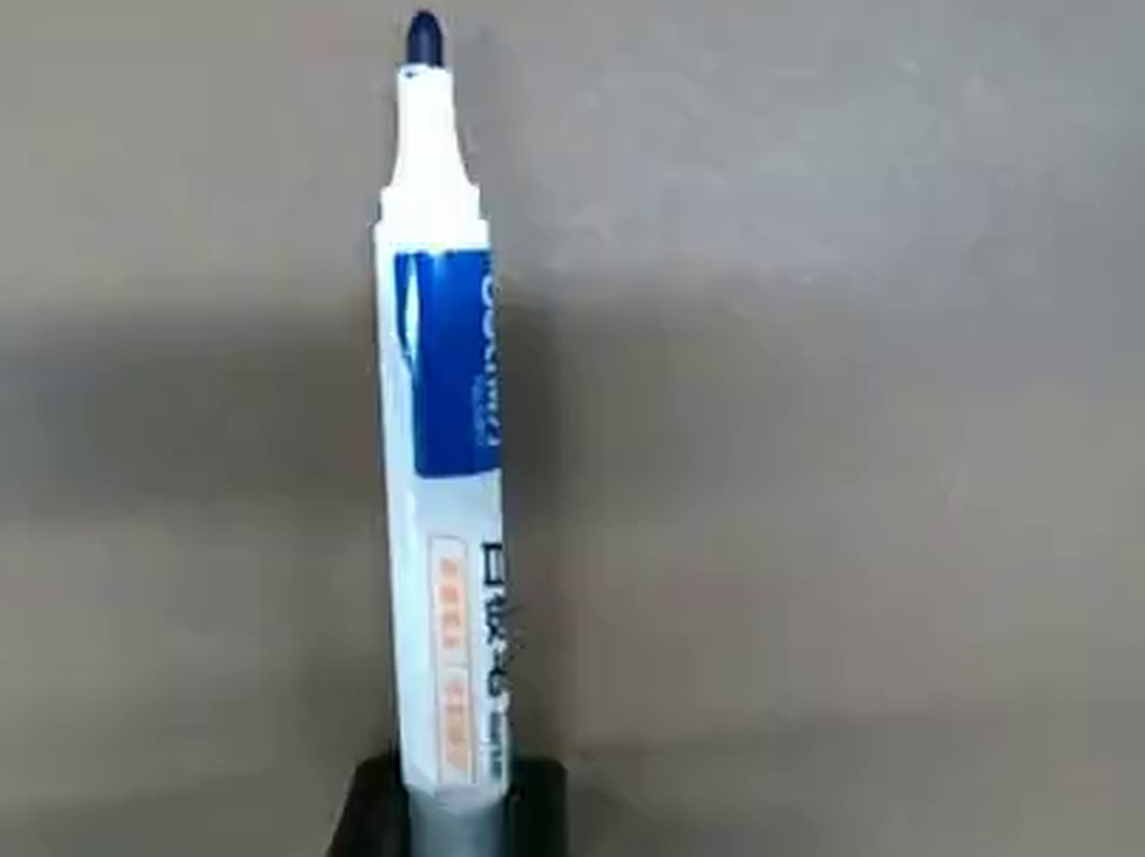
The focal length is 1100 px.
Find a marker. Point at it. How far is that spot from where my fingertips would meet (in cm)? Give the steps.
Where the fingertips would meet: at (468, 810), depth ≈ 15.6 cm
Marker: at (432, 252), depth ≈ 13.1 cm
Ahead = object depth - fingertip depth = 13.1 - 15.6 = -2.5 cm
Right of the fingertips ≈ -0.3 cm
Down from the fingertips ≈ -7.6 cm
Distance = sqrt(ahead^2 + right^2 + down^2) = sqrt((-2.5)^2 + (-0.3)^2 + (-7.6)^2) = 8.0 cm
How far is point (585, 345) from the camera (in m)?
0.148
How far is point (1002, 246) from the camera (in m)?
0.145
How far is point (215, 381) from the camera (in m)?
0.150
